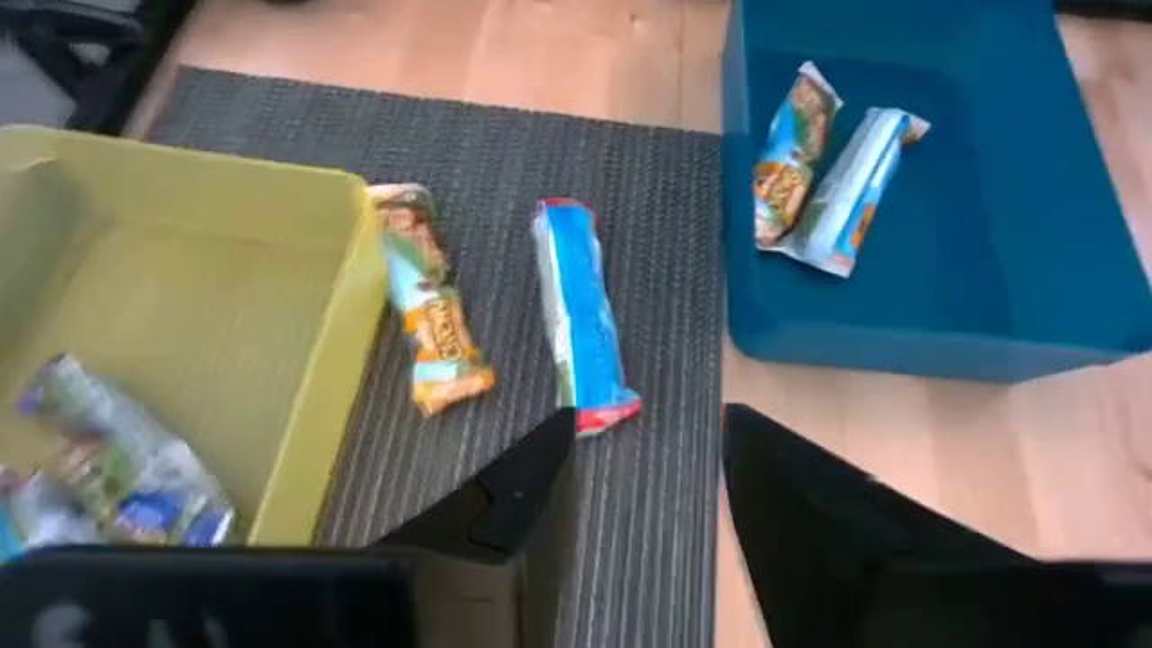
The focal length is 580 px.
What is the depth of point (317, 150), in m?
0.35
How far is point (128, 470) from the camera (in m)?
0.24
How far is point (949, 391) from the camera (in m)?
0.32
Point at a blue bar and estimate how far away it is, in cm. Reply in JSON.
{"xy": [580, 328], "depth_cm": 29.0}
